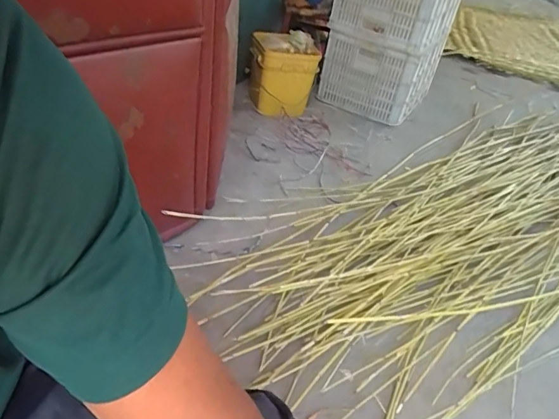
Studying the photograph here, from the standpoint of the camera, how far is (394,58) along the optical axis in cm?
184.0

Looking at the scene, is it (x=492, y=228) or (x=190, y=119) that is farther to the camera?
(x=492, y=228)

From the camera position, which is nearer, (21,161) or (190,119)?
(21,161)

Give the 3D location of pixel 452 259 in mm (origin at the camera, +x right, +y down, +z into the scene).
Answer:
(442, 127, 1160)

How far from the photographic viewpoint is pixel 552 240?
53.51 inches

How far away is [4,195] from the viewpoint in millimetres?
202

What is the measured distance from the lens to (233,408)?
287 millimetres

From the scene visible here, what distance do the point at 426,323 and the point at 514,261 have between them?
0.410m

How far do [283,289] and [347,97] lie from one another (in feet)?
4.038

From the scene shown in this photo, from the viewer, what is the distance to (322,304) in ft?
3.355

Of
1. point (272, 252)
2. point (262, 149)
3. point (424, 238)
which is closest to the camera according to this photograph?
point (272, 252)

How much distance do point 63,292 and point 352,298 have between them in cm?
87.9

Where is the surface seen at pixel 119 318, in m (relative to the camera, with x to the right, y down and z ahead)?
(-0.084, 0.057, 0.238)

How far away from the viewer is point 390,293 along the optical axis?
1.072m

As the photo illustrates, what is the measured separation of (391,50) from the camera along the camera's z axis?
182.8 centimetres

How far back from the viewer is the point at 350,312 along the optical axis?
1.042 m

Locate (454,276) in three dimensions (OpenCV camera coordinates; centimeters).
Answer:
(44.3, 17.0, 115.3)

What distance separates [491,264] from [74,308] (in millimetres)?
1210

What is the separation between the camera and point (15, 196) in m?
0.204

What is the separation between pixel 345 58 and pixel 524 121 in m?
0.886

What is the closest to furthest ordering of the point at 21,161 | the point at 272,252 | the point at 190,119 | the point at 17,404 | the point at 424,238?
the point at 21,161 → the point at 17,404 → the point at 190,119 → the point at 272,252 → the point at 424,238

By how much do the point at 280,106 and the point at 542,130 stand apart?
1.157m

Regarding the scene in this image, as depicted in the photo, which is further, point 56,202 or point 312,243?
point 312,243
